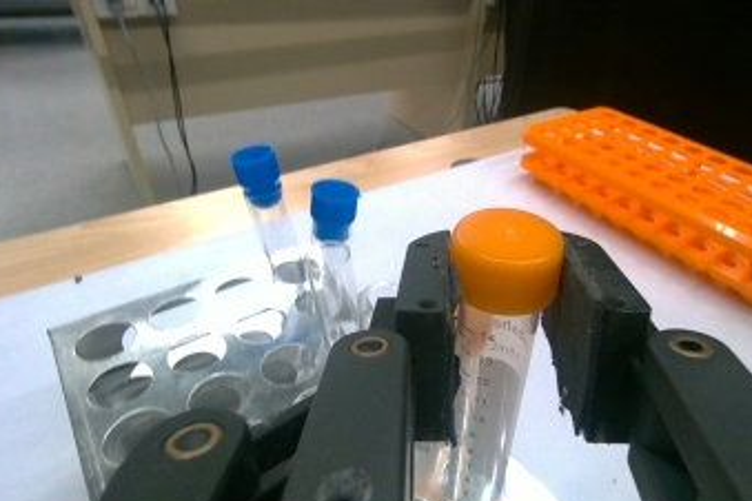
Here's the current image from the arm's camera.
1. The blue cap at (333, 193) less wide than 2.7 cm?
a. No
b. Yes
b. Yes
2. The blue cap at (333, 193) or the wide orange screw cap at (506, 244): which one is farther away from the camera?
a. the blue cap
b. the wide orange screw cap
a. the blue cap
